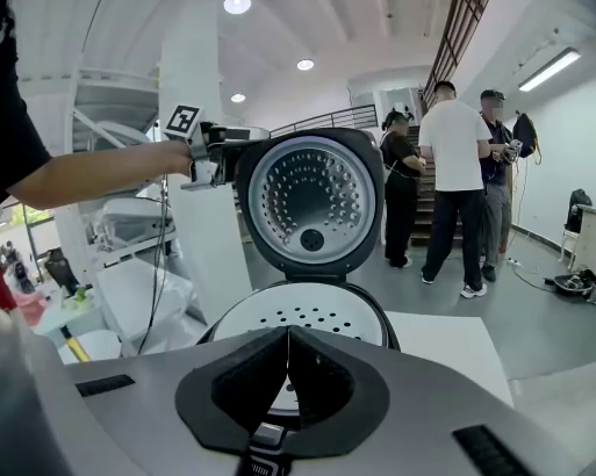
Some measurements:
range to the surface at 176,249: 350.5 centimeters
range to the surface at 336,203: 30.1 centimeters
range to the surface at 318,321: 28.9 centimeters
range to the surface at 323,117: 556.9 centimeters
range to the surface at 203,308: 87.6 centimeters
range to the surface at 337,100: 524.4 centimeters
